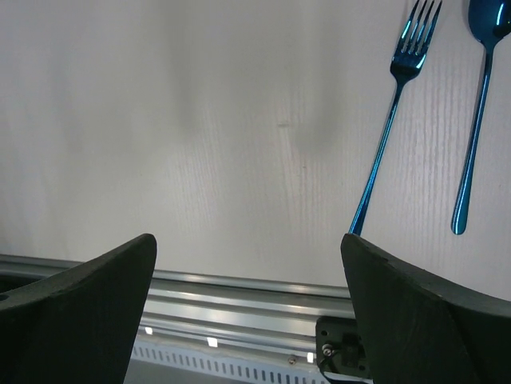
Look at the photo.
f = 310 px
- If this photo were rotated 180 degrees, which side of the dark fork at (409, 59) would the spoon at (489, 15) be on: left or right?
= left
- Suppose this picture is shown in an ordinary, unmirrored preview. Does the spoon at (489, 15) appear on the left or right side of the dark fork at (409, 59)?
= right
